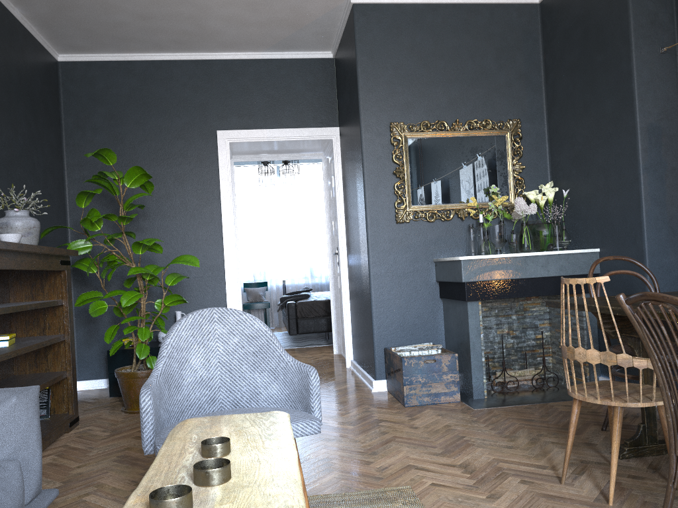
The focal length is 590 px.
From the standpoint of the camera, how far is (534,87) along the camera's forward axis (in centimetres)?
464

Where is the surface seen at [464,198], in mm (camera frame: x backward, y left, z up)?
(-4527, -967, 499)

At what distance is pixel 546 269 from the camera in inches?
157

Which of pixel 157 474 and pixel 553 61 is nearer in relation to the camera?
pixel 157 474

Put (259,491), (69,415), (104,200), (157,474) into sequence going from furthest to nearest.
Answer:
(104,200), (69,415), (157,474), (259,491)

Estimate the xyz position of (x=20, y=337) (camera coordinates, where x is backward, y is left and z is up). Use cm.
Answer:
(-387, 210, -49)

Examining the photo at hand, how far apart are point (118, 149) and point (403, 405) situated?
11.3 ft

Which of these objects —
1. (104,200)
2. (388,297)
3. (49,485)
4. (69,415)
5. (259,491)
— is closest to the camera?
(259,491)

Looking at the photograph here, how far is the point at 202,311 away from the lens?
2.37m

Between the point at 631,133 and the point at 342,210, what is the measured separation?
2.63 m

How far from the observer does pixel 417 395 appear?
3874 mm

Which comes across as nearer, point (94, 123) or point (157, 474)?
point (157, 474)

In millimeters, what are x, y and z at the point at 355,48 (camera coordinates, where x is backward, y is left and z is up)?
(-4463, -128, 1634)

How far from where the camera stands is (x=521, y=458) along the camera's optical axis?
275cm

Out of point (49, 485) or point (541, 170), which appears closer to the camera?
point (49, 485)

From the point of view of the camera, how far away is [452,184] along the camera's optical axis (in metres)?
4.52

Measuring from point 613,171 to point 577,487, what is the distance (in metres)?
2.25

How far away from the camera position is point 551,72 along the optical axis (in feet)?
14.9

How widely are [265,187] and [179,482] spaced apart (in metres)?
9.06

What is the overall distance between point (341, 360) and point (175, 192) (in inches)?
91.5

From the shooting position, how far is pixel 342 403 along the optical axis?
13.4 feet

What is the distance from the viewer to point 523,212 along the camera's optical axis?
14.0ft

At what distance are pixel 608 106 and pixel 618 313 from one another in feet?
6.87
